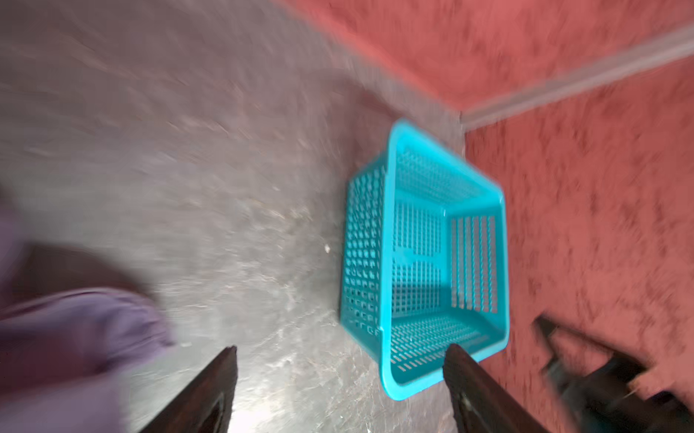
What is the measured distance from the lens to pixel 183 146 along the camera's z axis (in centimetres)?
22.2

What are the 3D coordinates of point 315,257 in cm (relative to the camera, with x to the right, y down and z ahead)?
(-4.0, 4.8, 30.8)

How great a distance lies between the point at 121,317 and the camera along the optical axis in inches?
7.21

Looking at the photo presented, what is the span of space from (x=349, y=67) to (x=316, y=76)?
7.0 centimetres

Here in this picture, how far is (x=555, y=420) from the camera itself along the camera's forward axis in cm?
56.5

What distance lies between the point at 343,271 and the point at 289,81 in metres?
0.233

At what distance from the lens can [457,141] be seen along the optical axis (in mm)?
616

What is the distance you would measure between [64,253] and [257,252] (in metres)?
0.137

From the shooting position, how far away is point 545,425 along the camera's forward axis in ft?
1.898

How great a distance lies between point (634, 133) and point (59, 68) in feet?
2.676

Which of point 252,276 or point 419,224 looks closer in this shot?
point 252,276

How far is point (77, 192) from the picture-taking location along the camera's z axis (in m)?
0.174

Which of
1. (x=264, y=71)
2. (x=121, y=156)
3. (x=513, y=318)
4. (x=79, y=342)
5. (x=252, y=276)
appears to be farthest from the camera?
(x=513, y=318)

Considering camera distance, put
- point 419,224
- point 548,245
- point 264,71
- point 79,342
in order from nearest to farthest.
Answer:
point 79,342, point 264,71, point 419,224, point 548,245

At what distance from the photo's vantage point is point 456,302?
504 mm

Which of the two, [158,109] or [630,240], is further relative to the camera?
[630,240]

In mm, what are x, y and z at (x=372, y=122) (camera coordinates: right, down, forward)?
(41, -141, 403)

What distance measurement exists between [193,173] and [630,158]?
73.5 cm

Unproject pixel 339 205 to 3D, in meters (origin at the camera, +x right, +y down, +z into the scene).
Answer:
(-0.010, -0.014, 0.342)

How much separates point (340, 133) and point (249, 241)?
190mm

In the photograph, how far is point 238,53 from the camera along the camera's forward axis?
26.3 cm

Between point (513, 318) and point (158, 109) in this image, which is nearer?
point (158, 109)

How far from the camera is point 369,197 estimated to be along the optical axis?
0.964 ft
